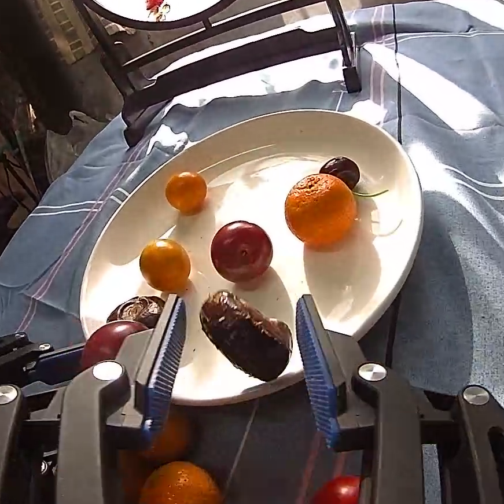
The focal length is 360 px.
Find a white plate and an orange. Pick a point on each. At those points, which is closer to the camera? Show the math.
White plate: pixel (250, 164), depth ≈ 31.9 cm
Orange: pixel (318, 203), depth ≈ 20.6 cm
Depths: 20.6 < 31.9
Closer to the camera: orange
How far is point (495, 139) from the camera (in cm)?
22.9
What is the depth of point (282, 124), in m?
0.31
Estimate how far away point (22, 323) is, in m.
0.32
